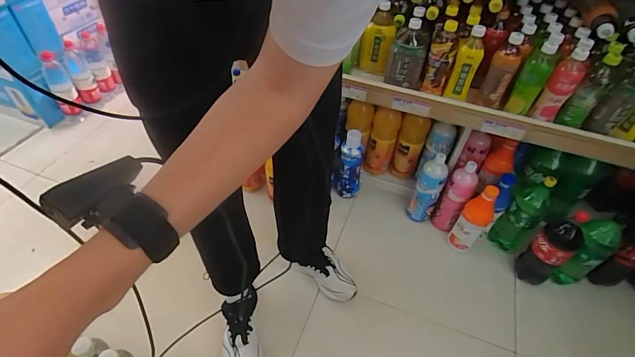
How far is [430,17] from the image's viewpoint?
0.968 metres

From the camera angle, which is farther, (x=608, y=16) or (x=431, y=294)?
(x=431, y=294)

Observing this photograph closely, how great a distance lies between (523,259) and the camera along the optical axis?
3.895 ft

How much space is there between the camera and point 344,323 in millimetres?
1447

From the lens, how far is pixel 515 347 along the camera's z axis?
1050 millimetres

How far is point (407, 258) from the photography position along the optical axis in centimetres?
145.6

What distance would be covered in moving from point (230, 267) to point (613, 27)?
117.8 centimetres

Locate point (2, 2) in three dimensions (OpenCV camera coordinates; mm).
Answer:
(-1084, -604, 1225)

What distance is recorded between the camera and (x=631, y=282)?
3.888 feet

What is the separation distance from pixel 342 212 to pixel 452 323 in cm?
55.0

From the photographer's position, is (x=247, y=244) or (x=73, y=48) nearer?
(x=247, y=244)

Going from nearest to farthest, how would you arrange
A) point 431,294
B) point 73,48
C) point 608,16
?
point 608,16 < point 431,294 < point 73,48

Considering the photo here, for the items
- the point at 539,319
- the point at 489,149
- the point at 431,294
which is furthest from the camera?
the point at 431,294

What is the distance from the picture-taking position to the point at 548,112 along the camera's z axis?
966mm

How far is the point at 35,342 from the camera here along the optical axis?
0.218 m

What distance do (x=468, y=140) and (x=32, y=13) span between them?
1687 mm

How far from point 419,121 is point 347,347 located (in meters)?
0.908

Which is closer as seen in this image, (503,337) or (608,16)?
(608,16)

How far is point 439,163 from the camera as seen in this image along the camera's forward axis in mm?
1174

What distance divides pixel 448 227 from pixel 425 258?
226mm

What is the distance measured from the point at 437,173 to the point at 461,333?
1.793 feet

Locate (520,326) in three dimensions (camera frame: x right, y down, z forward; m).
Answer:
(0.625, 0.455, 1.097)

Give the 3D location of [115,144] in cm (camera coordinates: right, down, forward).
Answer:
(-92.0, -15.3, 162.2)
